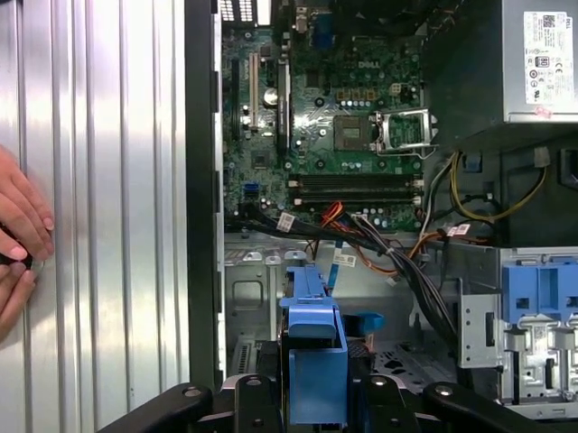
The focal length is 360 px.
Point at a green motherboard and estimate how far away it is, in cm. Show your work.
Position in the image: (358, 77)
Endpoints: (317, 220), (325, 47)
Size in pixels = √((325 − 317)² + (220 − 47)²) = 173 px
True size ≈ 20.8 cm
Distance from the camera = focal length × true size / size in pixels = 360 × 20.8 / 173 = 43.3 cm
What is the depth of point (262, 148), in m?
0.424
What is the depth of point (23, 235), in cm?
38.3
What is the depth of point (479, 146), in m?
0.399
